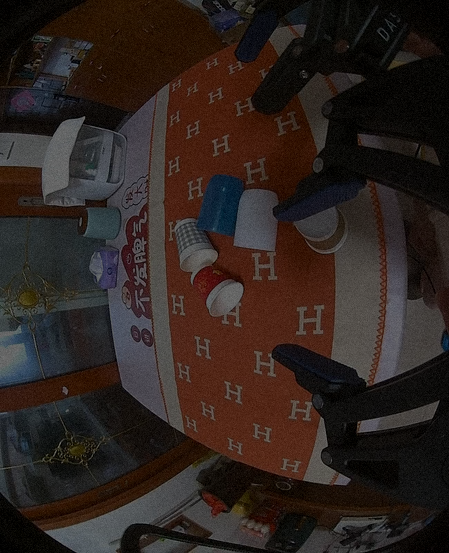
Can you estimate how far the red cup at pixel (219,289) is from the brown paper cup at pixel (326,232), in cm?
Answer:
~18.5 cm
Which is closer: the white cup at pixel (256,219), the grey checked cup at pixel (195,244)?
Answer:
The white cup
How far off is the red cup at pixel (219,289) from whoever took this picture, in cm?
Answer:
~33.6 cm
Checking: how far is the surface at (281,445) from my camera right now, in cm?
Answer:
~33.9 cm
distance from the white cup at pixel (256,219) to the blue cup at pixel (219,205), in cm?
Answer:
~7.3 cm
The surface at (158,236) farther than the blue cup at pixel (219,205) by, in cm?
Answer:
~19.3 cm
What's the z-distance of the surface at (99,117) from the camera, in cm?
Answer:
~142.6 cm
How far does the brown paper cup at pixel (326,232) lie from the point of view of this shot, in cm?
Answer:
~21.4 cm
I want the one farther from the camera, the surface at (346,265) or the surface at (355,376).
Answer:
The surface at (346,265)
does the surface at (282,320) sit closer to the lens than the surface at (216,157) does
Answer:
Yes
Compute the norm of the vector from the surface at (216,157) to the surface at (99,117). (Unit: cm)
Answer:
~211.5 cm
